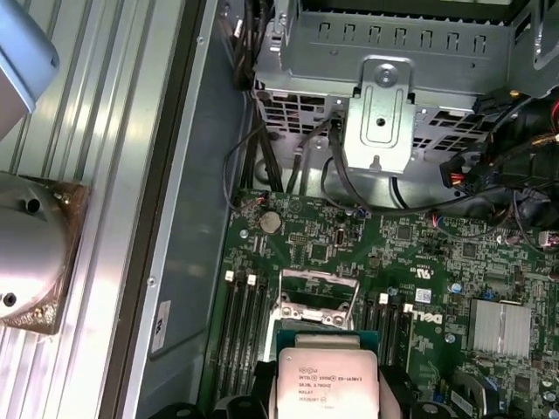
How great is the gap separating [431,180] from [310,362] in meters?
0.247

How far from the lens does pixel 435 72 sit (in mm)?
246

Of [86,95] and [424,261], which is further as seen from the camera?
[86,95]

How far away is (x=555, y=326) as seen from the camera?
0.990 feet

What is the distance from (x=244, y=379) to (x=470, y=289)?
0.219m

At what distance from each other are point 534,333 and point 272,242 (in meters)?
0.246

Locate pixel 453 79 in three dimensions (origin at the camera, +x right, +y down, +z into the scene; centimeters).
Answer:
(12.5, -9.6, 24.5)

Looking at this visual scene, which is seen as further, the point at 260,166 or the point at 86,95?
the point at 86,95

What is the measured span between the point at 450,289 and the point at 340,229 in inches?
4.42

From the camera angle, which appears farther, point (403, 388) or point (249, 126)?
point (249, 126)

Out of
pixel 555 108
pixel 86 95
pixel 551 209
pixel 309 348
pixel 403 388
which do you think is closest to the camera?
pixel 403 388

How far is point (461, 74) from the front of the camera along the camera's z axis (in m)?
0.244

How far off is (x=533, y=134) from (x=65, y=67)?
1.407ft

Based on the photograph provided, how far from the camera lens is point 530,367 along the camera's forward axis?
300 mm

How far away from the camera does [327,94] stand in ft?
0.817

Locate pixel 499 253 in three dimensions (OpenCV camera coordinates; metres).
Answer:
(0.200, 0.036, 0.311)

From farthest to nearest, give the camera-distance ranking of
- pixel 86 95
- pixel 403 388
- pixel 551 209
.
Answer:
pixel 86 95
pixel 551 209
pixel 403 388

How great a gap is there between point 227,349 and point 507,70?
1.028 ft

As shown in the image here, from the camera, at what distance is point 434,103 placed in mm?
245

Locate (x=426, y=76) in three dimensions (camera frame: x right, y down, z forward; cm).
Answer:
(10.6, -9.9, 24.6)

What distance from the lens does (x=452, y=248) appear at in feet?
1.028

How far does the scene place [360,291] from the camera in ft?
1.024

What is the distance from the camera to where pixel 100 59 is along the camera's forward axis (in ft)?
1.170
